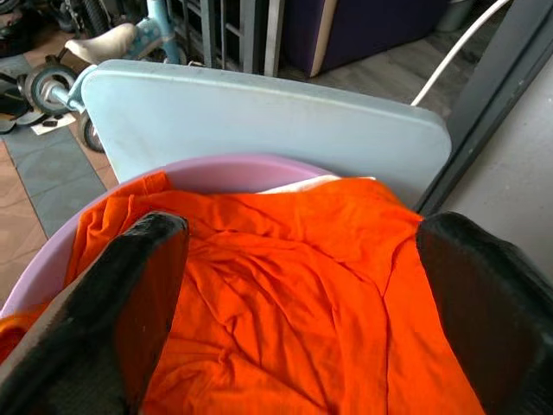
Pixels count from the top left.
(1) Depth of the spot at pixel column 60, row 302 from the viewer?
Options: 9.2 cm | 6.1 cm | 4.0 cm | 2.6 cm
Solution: 6.1 cm
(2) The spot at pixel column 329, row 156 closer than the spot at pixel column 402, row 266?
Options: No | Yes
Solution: No
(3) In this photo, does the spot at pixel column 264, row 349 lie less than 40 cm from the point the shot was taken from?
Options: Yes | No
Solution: Yes
